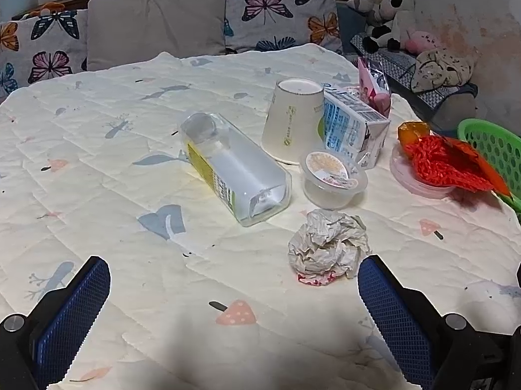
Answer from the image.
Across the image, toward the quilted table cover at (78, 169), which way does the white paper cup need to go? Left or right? Left
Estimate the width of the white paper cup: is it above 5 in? No
